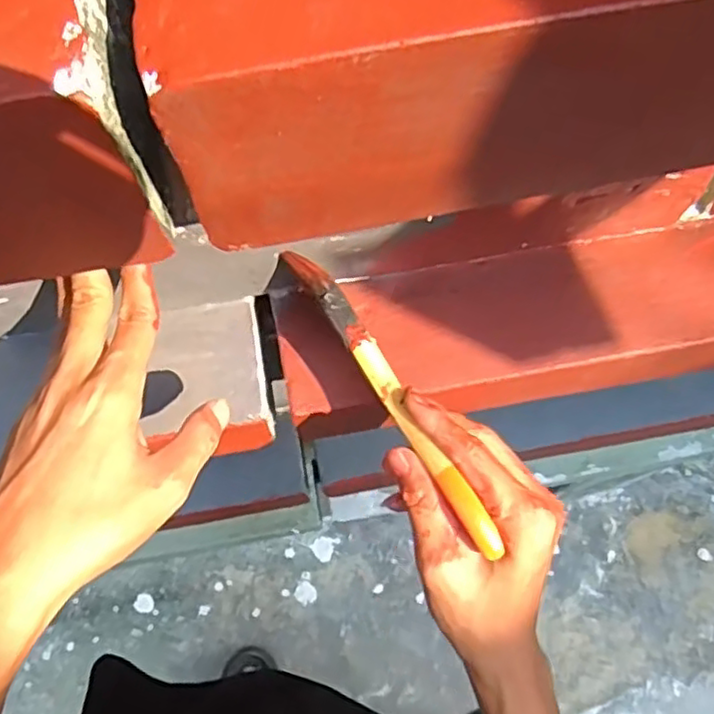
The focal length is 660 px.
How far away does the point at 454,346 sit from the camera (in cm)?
43.1

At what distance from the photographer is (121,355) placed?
1.028ft

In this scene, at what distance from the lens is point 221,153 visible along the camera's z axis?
0.565 ft

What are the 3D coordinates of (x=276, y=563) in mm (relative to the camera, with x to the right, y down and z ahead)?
(-170, 436, 1401)

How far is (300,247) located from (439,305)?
103 mm

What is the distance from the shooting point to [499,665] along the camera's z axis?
0.34 m

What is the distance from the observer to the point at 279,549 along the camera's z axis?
1410 mm

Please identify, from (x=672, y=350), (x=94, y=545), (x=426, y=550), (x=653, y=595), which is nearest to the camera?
(x=94, y=545)

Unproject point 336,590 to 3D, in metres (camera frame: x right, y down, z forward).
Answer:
(-0.043, 0.486, 1.381)

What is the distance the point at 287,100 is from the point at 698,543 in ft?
4.86

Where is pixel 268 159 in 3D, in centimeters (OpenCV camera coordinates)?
(-2.4, -5.3, 17.8)

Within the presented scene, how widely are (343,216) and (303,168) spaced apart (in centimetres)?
3.0

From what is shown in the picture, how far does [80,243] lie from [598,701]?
1433 mm

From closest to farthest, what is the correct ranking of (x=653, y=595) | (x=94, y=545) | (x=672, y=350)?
1. (x=94, y=545)
2. (x=672, y=350)
3. (x=653, y=595)

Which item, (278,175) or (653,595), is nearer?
(278,175)

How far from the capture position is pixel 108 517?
11.31 inches

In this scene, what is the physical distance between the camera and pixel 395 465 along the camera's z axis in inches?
13.76

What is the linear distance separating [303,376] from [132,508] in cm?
15.1

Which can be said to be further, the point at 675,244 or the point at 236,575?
the point at 236,575

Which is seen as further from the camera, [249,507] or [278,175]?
[249,507]

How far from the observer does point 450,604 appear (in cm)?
33.2

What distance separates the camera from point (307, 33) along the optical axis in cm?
15.3

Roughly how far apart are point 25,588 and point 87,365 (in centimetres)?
10.0
